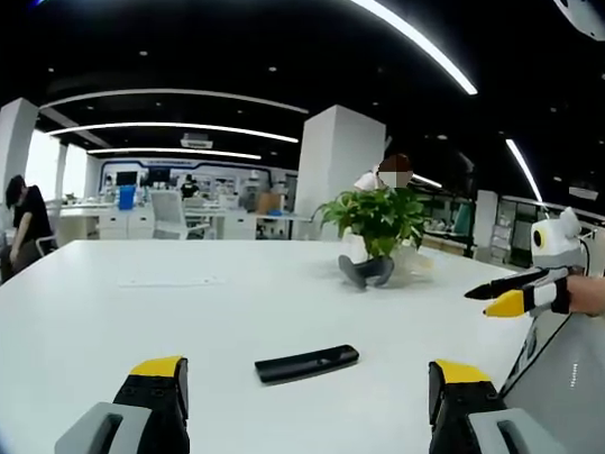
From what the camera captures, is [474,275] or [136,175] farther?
[136,175]

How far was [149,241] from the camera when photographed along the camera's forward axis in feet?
3.085

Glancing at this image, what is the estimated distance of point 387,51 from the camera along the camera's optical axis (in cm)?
177.4

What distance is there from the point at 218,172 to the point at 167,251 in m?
5.172

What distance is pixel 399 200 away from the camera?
700 mm

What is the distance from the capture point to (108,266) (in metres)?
0.542

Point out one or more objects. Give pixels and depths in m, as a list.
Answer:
- potted green plant (379,224): 0.679 m
- white table (165,303): 0.413 m
- black remote control (306,363): 0.280 m

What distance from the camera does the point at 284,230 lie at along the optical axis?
404.6 centimetres

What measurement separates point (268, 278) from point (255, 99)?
355.0cm

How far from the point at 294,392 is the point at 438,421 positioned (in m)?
0.231

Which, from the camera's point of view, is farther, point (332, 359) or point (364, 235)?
point (364, 235)

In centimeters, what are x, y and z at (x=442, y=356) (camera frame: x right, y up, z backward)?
(23.5, -21.5, -30.3)

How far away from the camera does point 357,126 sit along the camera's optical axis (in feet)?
10.700

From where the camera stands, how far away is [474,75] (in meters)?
1.495

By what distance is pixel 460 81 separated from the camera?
1.533m

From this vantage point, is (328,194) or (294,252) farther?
(328,194)

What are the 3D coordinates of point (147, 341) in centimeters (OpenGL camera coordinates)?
(-24.6, -17.2, -28.1)

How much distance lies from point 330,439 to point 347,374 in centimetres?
11.6
